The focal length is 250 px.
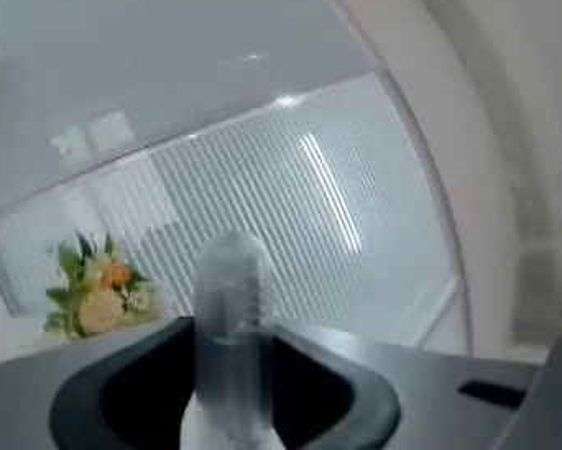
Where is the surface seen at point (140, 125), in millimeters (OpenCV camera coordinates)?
(-319, -232, 481)

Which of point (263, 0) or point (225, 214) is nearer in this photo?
point (225, 214)

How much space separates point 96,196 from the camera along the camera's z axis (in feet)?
1.416

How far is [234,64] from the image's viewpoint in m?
0.607

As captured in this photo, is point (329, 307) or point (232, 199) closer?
point (232, 199)

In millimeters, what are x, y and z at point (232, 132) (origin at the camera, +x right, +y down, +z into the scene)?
(-118, -239, 597)

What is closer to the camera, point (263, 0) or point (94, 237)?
point (94, 237)

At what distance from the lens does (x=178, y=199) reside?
0.525m

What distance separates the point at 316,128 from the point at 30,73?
806 mm

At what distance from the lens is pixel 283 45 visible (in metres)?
0.695

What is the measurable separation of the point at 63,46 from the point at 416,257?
51.82 inches

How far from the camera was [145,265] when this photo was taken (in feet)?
1.589

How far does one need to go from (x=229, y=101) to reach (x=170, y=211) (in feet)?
1.093

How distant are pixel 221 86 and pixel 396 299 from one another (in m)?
0.892

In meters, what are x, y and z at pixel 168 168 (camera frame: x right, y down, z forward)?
(-0.255, -0.130, 0.515)

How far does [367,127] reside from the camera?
2.755ft

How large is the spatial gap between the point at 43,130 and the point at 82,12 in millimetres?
379

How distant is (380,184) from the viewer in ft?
2.780

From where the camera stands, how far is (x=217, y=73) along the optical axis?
58.2 cm

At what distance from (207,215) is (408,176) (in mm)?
777

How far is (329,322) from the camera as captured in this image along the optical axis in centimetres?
72.0
